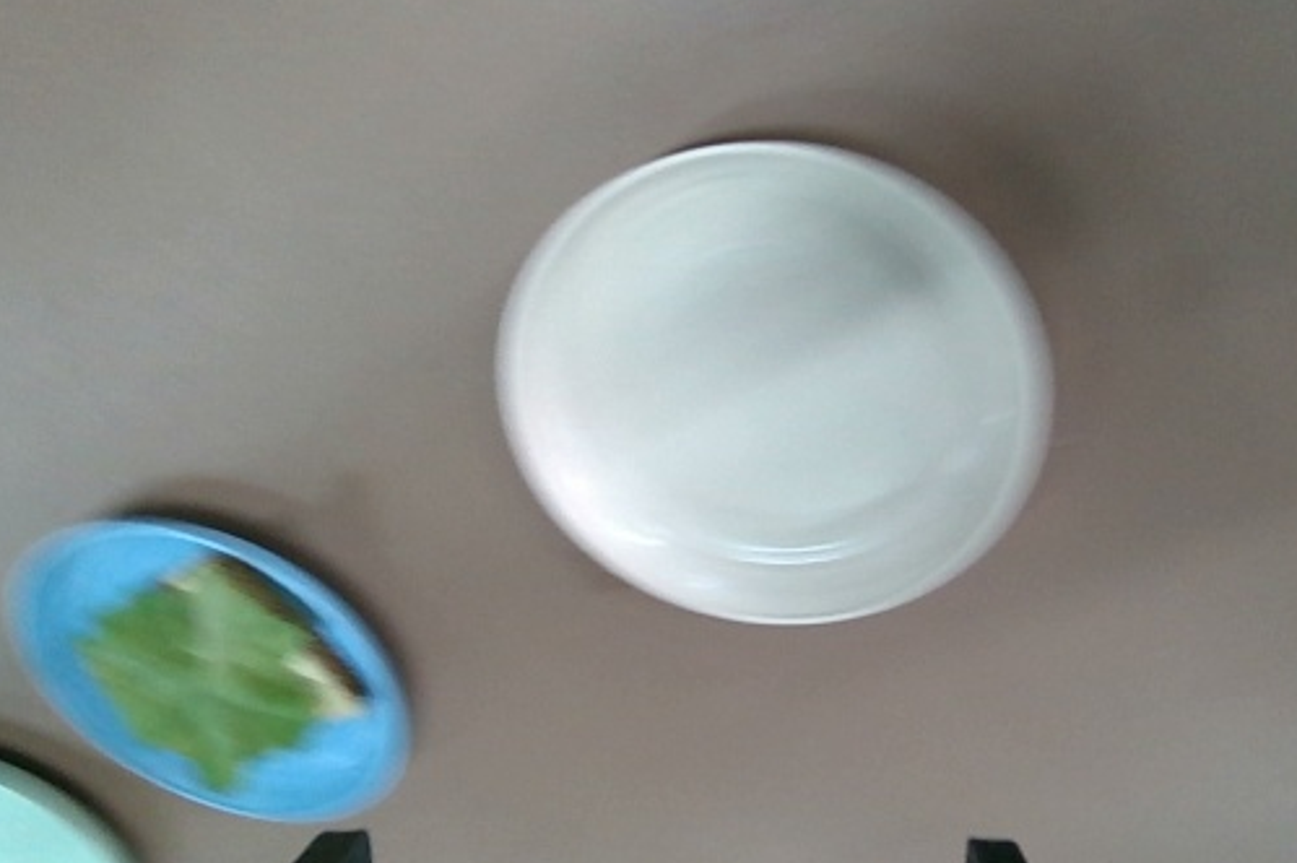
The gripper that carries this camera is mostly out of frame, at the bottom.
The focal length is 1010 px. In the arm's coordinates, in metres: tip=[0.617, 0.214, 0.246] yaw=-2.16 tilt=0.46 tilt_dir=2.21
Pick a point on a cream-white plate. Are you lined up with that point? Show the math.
Cream-white plate: pixel (775, 360)
Spot straight below the gripper: (813, 313)
Offset right in the image: about -0.015 m
Offset up in the image: about -0.019 m
Image right, in the arm's axes = (cos(yaw), sin(yaw)) = (cos(-2.16), sin(-2.16)) = (-0.556, -0.831)
Image up, in the arm's axes = (-sin(yaw), cos(yaw)) = (0.831, -0.556)
Move = offset right * image right + offset up * image up = -0.015 * (-0.556, -0.831) + (-0.019) * (0.831, -0.556) = (-0.007, 0.023) m
Goal = tip + move = (0.617, 0.214) + (-0.007, 0.023) = (0.610, 0.237) m
Length of the move = sqrt((-0.007)^2 + 0.023^2) = 0.024 m
Lined up (within 0.02 m)? 0.024 >= 0.02, so no
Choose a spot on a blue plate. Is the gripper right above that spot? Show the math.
Blue plate: pixel (89, 567)
Spot straight below the gripper: (813, 313)
Offset right in the image: about -0.344 m
Offset up in the image: about -0.141 m
Image right, in the arm's axes = (cos(yaw), sin(yaw)) = (cos(-2.16), sin(-2.16)) = (-0.556, -0.831)
Image up, in the arm's axes = (-sin(yaw), cos(yaw)) = (0.831, -0.556)
Move = offset right * image right + offset up * image up = -0.344 * (-0.556, -0.831) + (-0.141) * (0.831, -0.556) = (0.074, 0.364) m
Goal = tip + move = (0.617, 0.214) + (0.074, 0.364) = (0.691, 0.578) m
Length of the move = sqrt(0.074^2 + 0.364^2) = 0.371 m
Lined up (within 0.02 m)? 0.371 >= 0.02, so no
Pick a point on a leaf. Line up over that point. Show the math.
Leaf: pixel (193, 658)
Spot straight below the gripper: (813, 313)
Offset right in the image: about -0.295 m
Offset up in the image: about -0.183 m
Image right, in the arm's axes = (cos(yaw), sin(yaw)) = (cos(-2.16), sin(-2.16)) = (-0.556, -0.831)
Image up, in the arm's axes = (-sin(yaw), cos(yaw)) = (0.831, -0.556)
Move = offset right * image right + offset up * image up = -0.295 * (-0.556, -0.831) + (-0.183) * (0.831, -0.556) = (0.012, 0.347) m
Goal = tip + move = (0.617, 0.214) + (0.012, 0.347) = (0.629, 0.561) m
Length of the move = sqrt(0.012^2 + 0.347^2) = 0.347 m
Lined up before the move (within 0.02 m)? 0.347 >= 0.02, so no
